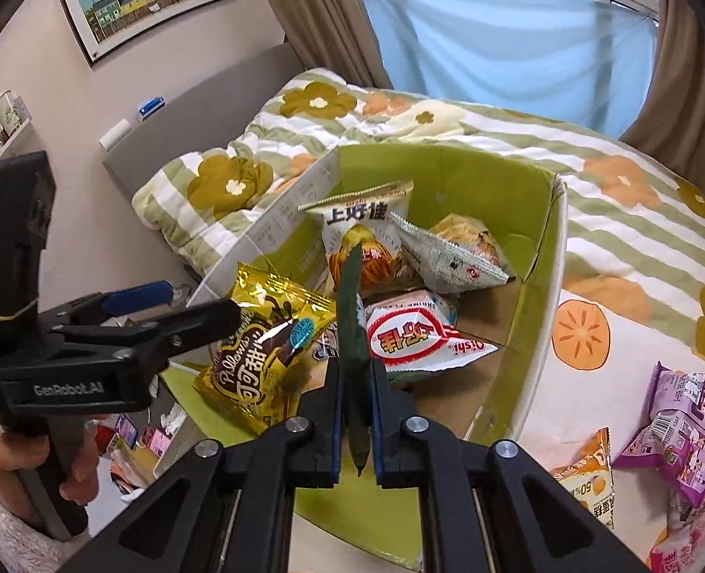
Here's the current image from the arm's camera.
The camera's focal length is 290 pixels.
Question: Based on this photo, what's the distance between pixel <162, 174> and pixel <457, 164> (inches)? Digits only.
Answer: 35.4

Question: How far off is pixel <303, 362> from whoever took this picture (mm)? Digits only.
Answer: 196

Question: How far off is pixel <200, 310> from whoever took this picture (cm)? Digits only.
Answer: 11.7

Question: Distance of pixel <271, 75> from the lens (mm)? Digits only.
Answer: 1056

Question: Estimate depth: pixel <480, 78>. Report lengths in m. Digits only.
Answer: 0.992

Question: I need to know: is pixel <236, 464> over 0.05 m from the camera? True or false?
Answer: true

